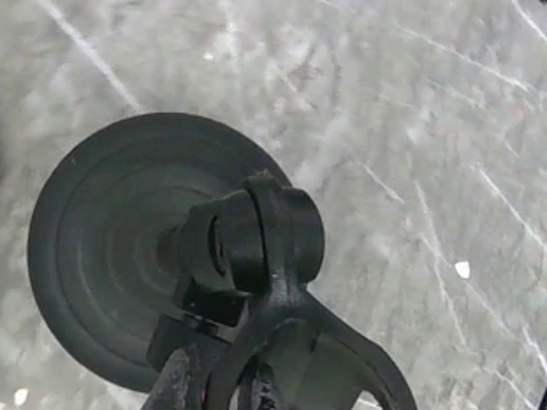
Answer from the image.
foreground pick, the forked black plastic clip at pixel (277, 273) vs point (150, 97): the forked black plastic clip at pixel (277, 273)
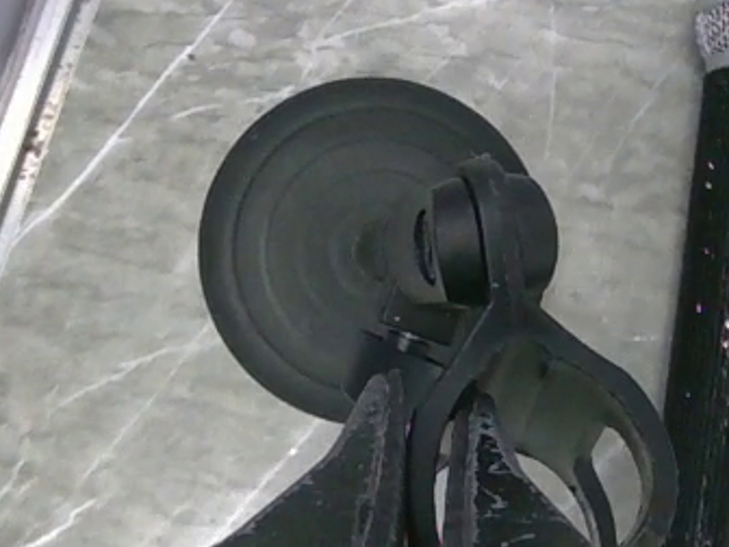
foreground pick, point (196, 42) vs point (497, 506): point (497, 506)
